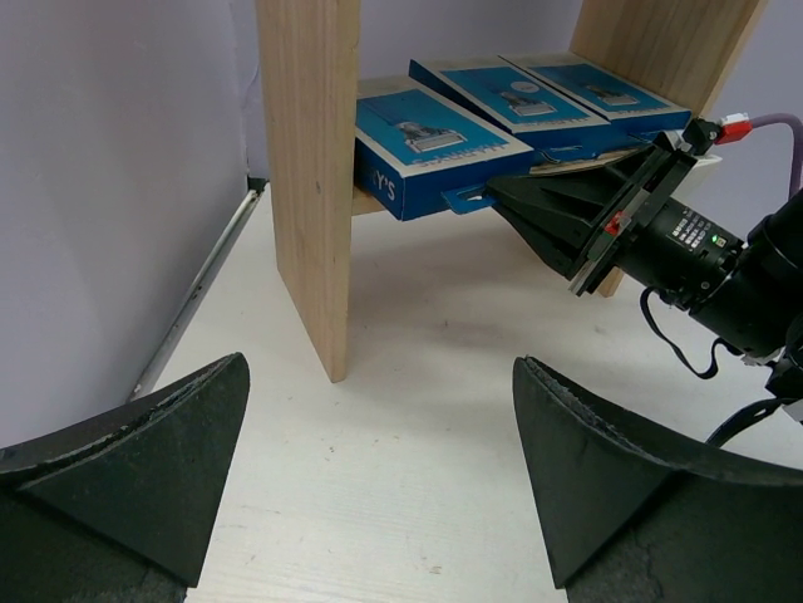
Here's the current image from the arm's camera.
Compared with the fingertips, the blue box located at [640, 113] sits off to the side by 23.0 centimetres right.
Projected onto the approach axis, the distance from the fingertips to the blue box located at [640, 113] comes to 36.0 centimetres.
